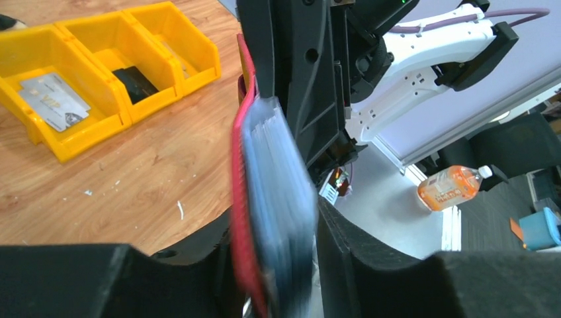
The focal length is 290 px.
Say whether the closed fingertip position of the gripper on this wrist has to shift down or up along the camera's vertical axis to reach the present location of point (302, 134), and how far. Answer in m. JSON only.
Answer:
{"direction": "up", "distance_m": 0.036}

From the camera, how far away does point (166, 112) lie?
21.88 inches

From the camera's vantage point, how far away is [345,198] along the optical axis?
720mm

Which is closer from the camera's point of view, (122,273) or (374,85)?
(122,273)

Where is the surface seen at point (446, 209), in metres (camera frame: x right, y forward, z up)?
(0.545, 0.962, -0.160)

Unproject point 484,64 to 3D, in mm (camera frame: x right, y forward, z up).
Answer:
(287, 407, 140)

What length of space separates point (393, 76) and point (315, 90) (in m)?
0.212

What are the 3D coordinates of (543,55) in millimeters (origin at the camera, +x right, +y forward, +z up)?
(578, 633, 238)

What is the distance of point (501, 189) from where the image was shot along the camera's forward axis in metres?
3.586

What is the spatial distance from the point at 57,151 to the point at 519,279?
49.0cm

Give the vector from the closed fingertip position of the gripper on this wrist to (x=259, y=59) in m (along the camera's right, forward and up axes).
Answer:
(-0.015, 0.022, 0.080)

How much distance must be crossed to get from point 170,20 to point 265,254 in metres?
0.659

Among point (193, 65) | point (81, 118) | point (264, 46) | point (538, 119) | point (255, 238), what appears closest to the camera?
point (255, 238)

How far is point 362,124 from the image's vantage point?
22.82 inches

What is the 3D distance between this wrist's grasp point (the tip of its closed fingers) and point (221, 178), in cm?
42.3

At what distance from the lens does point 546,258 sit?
0.034 m

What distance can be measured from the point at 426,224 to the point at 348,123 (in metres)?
0.479

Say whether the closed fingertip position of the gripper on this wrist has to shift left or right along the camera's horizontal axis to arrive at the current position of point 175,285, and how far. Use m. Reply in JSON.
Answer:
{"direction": "left", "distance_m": 0.018}

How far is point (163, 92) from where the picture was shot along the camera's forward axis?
0.519 metres

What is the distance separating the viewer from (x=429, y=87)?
480 mm

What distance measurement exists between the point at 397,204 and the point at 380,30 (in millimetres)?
655

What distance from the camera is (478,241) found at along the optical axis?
2.667m

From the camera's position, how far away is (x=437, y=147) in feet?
2.826

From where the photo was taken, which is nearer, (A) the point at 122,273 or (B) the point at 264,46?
(A) the point at 122,273

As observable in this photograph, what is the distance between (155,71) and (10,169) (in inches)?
10.79

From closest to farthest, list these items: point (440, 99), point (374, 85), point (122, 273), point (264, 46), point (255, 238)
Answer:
point (122, 273), point (255, 238), point (264, 46), point (374, 85), point (440, 99)

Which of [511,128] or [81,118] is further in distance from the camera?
[511,128]
